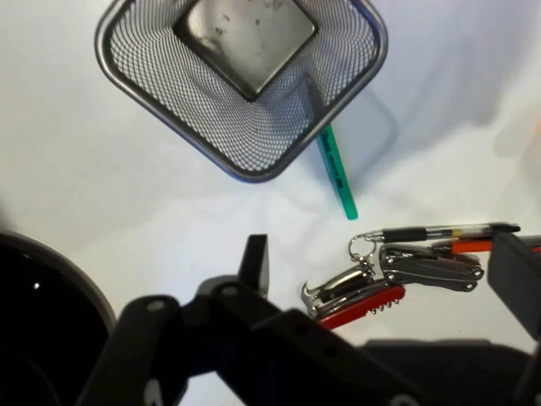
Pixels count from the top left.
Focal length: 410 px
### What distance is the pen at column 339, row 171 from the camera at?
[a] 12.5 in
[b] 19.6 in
a

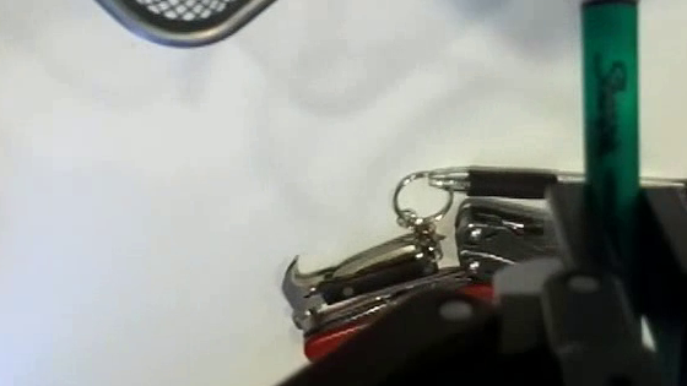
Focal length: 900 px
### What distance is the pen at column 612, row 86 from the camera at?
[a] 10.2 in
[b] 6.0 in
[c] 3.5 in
b

